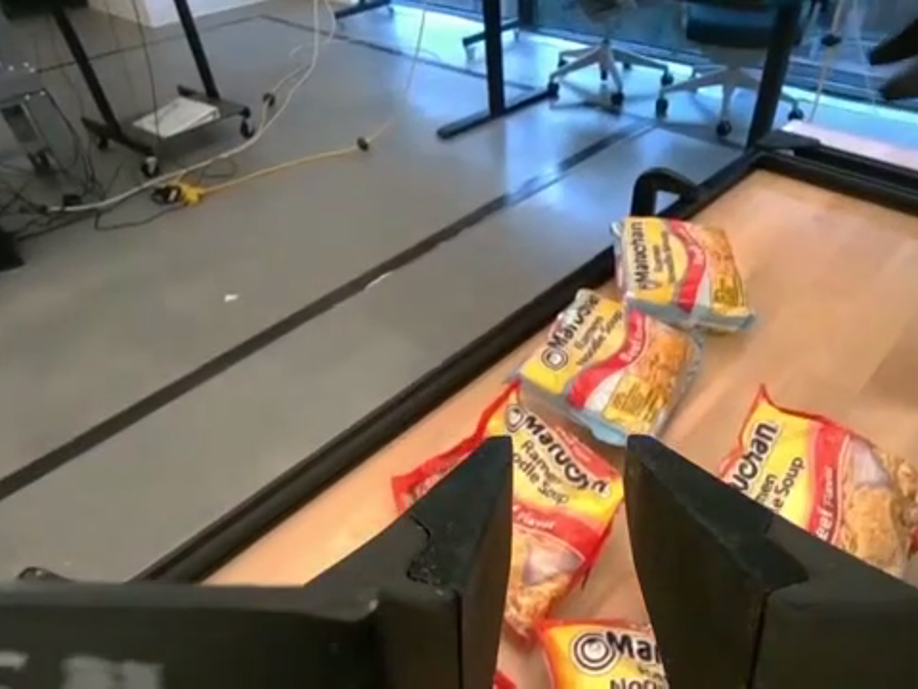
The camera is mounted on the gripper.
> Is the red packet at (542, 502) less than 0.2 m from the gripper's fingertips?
No
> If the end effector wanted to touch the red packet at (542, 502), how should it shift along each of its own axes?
0.009 m right / 0.156 m down / 0.220 m forward
